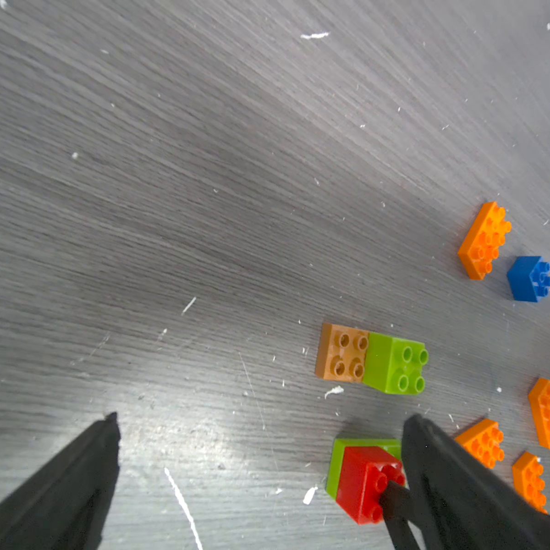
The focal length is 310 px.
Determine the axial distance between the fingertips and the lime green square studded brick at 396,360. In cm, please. 8.2 cm
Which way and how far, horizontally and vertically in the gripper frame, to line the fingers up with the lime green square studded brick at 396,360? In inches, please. right by 3.4 in, then down by 1.8 in
